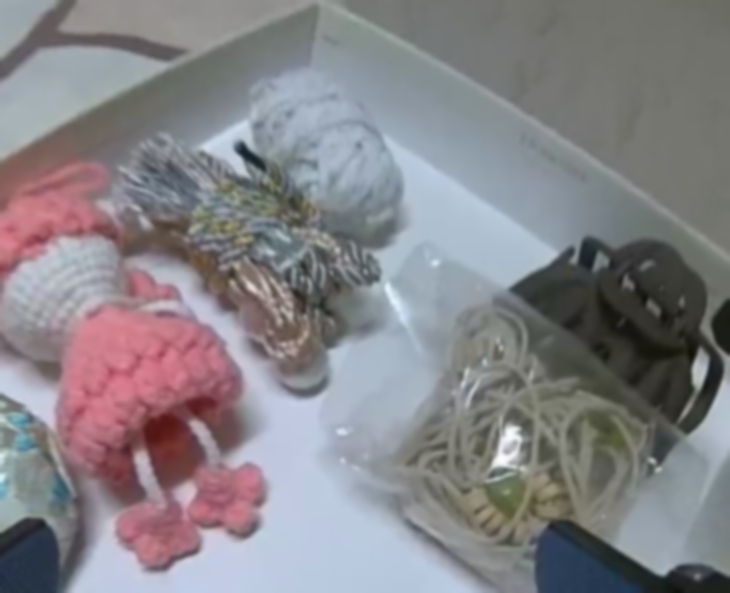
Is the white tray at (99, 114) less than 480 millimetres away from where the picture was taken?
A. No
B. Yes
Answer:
B.
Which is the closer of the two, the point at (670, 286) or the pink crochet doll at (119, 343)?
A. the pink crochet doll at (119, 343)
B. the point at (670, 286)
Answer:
A.
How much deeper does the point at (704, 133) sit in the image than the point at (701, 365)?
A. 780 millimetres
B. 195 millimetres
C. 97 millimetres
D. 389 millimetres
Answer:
B.
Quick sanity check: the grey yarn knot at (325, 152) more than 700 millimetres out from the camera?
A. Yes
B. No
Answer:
B.
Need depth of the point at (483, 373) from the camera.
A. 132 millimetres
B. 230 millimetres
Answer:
B.
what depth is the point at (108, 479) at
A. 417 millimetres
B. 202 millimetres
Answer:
B.
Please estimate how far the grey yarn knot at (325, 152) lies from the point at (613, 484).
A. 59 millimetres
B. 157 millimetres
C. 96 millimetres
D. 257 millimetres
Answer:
B.
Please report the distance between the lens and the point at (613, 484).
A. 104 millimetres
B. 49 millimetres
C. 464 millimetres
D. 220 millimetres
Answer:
D.
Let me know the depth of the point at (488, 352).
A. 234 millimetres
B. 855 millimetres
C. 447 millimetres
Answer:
A.
